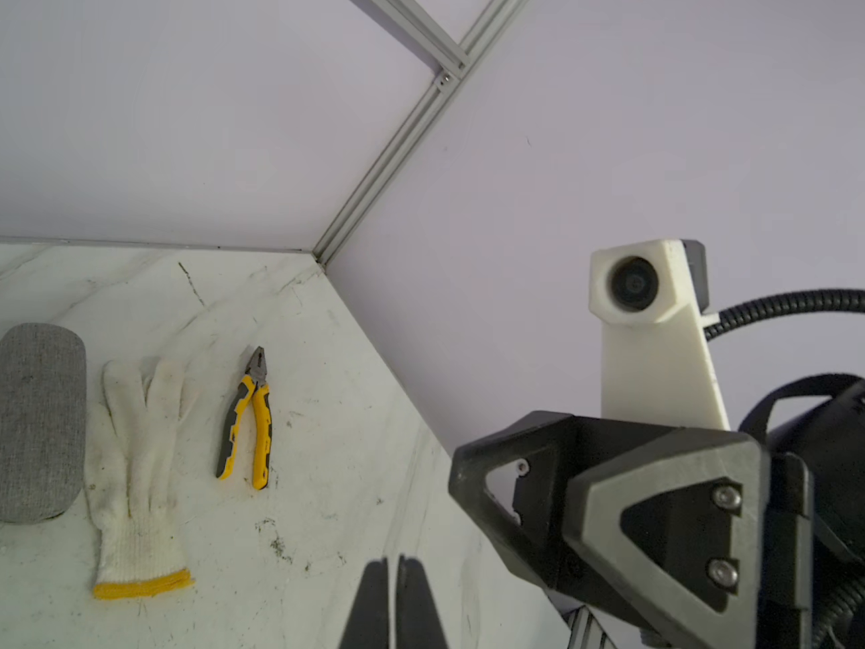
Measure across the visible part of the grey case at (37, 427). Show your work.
Physical size ~ 15.6 cm
Opposite edges: (26, 523), (49, 324)
Apparent size = sqrt((49 - 26)**2 + (523 - 324)**2) = 200 px
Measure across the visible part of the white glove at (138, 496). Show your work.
Physical size ~ 18.7 cm
Opposite edges: (138, 596), (140, 371)
Apparent size = sqrt((140 - 138)**2 + (596 - 371)**2) = 225 px
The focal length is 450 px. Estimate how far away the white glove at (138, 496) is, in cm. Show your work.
Depth = focal length * physical size / apparent size = 450 * 18.7 / 225 = 37.4 cm
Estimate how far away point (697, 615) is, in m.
0.131
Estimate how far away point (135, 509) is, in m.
0.366
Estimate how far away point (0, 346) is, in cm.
36.5
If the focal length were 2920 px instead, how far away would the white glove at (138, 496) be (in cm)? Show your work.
Depth = focal length * physical size / apparent size = 2920 * 18.7 / 225 = 242.7 cm
